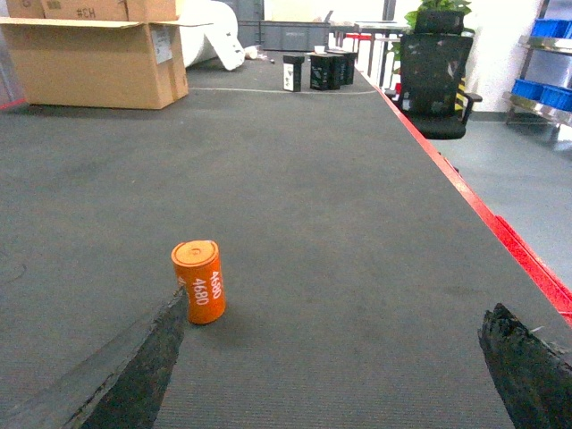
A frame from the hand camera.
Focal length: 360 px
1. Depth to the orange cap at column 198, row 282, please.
34.2 cm
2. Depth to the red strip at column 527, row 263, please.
48.5 cm
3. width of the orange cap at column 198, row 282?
3.9 cm
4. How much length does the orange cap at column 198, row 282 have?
8.8 cm
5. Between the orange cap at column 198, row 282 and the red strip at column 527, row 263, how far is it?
43.3 cm
